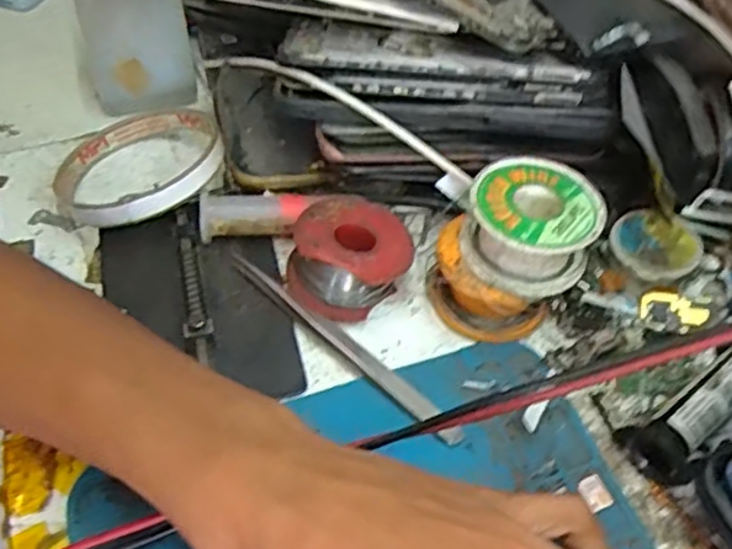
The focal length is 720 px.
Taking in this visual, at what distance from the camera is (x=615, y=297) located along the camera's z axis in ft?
1.080

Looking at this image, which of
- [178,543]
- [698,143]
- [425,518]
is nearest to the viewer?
[425,518]

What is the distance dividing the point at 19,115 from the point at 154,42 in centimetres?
9.8

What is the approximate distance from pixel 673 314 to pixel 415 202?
0.130m

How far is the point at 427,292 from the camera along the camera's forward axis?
33.5cm

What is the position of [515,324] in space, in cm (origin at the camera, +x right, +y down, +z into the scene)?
(6.6, 2.2, 32.0)

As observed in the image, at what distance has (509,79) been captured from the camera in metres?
0.329

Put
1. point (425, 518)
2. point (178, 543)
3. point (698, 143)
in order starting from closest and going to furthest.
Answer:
point (425, 518)
point (178, 543)
point (698, 143)

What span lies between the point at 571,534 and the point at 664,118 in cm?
22.3

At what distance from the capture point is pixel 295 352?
1.013 ft

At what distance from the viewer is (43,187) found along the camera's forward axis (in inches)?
14.59

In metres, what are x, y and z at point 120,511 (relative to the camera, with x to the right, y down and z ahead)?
(-0.090, 0.087, 0.265)

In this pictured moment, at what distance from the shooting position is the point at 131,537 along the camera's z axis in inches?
9.91

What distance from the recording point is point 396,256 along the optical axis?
0.313 m

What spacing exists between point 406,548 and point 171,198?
0.197 meters

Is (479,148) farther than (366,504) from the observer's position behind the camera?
Yes

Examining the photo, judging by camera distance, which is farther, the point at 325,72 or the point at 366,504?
the point at 325,72

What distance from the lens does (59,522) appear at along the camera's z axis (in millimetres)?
265

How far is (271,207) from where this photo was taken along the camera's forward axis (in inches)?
13.22

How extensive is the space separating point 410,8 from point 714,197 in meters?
0.167

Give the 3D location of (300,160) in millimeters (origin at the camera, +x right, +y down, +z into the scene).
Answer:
(-33, -57, 365)
